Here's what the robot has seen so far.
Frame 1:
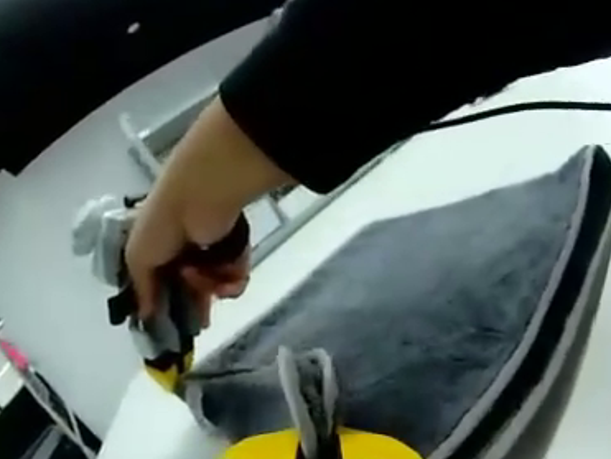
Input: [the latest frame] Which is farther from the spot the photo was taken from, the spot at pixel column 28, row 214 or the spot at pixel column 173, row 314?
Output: spot at pixel column 28, row 214
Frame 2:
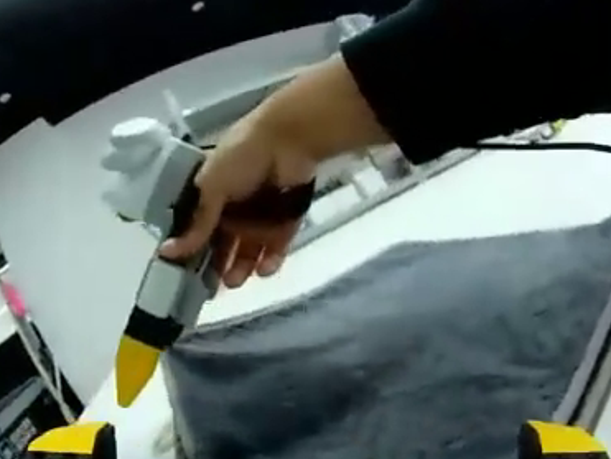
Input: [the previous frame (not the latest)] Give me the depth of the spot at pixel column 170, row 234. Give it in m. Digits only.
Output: 0.23
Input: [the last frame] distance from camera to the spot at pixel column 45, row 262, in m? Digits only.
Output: 2.14
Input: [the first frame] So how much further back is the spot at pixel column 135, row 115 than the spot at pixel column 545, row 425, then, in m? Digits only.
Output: 2.59
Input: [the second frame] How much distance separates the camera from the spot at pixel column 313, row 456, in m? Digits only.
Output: 0.15
